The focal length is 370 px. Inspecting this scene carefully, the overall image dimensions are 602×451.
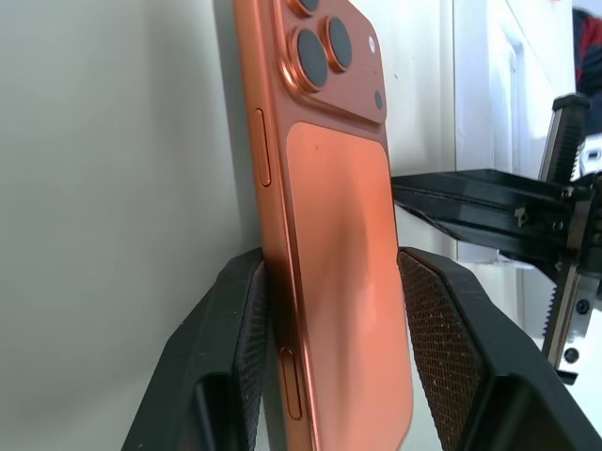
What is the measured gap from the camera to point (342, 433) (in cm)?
10.1

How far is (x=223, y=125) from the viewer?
92mm

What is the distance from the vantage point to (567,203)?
0.152 metres

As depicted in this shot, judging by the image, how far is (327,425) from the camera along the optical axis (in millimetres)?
96

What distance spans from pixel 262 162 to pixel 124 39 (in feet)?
0.130

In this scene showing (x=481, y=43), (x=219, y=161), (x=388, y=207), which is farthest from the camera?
(x=481, y=43)

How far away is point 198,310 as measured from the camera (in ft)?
0.250

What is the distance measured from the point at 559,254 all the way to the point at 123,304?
0.529 feet

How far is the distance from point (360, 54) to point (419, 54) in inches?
3.23

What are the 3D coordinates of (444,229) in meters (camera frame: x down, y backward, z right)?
(0.001, -0.151, 0.058)

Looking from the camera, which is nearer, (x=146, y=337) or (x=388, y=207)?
(x=146, y=337)

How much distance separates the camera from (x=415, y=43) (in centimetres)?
19.0

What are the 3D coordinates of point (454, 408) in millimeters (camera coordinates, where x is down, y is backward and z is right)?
(33, -67, 28)

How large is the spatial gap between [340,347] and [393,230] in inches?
2.28

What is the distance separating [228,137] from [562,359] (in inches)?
6.03

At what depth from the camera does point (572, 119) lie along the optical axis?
0.169 meters

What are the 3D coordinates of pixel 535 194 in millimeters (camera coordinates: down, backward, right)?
(-14, -153, 97)

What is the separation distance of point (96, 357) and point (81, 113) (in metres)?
0.047

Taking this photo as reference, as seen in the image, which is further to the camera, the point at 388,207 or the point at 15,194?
the point at 388,207

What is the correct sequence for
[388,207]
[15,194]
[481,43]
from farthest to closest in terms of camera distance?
1. [481,43]
2. [388,207]
3. [15,194]

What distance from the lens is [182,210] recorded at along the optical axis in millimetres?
84

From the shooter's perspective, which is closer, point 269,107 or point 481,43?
point 269,107

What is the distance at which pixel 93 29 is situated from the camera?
7.4 centimetres
